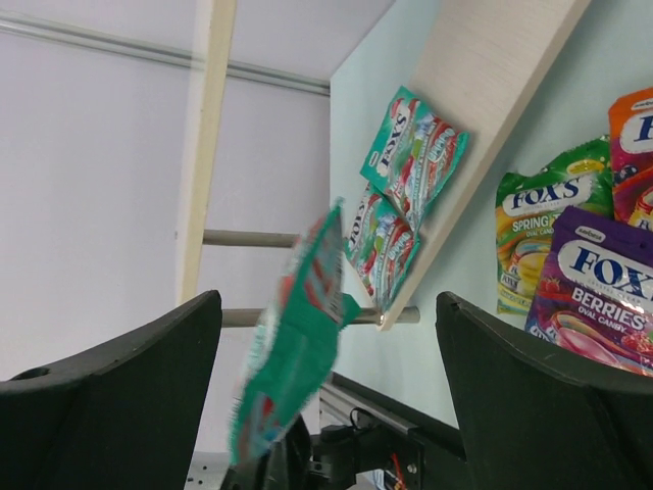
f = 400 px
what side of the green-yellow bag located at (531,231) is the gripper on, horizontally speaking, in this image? Left
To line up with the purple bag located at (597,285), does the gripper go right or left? Right
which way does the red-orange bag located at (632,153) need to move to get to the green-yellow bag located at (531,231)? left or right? Left
